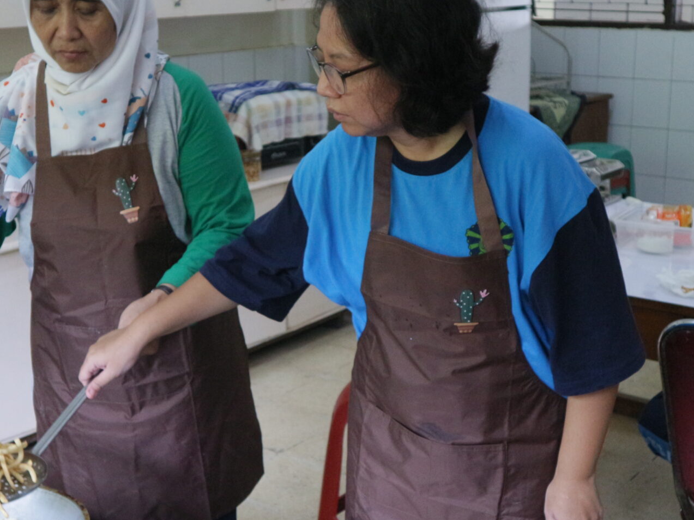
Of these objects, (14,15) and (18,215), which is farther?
(14,15)

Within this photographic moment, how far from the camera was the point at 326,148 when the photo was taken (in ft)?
5.14

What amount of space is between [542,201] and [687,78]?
15.0 feet

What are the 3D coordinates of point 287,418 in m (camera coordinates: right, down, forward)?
(-0.21, 0.55, 3.73)

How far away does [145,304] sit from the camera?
163cm

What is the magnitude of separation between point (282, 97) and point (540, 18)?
8.11 ft

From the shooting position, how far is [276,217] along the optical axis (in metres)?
1.61

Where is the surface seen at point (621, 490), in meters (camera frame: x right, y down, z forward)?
(0.80, 0.68, 3.25)

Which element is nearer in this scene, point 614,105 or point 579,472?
point 579,472

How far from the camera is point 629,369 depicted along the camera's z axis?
54.9 inches

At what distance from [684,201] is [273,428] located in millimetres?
3132

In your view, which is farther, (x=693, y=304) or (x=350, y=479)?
(x=693, y=304)

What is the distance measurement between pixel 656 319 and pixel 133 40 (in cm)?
146

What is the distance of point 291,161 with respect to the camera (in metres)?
4.28

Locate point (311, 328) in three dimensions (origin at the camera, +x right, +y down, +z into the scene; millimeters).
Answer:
(-157, 295, 4643)

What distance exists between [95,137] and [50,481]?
0.64 m

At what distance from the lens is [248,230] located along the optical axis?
1.64 metres

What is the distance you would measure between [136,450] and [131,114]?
1.91 feet

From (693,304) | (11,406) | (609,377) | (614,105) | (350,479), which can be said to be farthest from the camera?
(614,105)

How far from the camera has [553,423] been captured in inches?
58.8

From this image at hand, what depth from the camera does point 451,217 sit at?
1.44 m

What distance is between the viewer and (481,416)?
147 centimetres

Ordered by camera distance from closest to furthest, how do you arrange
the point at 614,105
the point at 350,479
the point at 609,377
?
the point at 609,377
the point at 350,479
the point at 614,105
